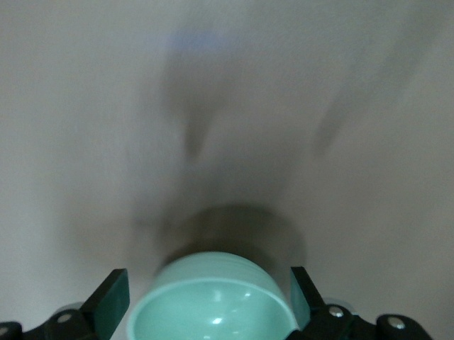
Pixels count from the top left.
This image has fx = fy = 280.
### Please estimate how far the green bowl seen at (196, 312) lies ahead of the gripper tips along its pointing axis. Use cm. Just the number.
6.7

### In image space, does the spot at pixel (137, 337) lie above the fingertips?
no

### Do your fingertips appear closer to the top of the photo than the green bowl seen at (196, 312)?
yes

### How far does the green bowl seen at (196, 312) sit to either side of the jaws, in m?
0.017 to the left

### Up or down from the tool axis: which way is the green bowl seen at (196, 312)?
down

